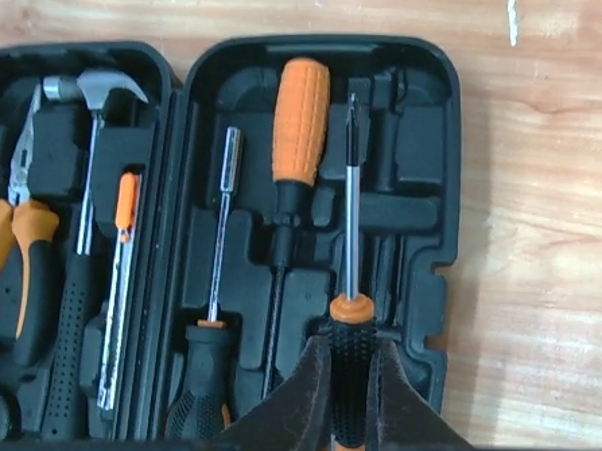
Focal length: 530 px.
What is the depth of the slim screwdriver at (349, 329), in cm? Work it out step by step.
Actual size ~ 1.1 cm
Edges: (331, 329), (375, 329)
Size in the image = 375 - 331 = 44 px
Depth = focal length * actual size / size in the image = 530 * 1.1 / 44 = 13.2 cm
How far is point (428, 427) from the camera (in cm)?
8.5
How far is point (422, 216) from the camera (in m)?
0.258
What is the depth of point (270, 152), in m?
0.274
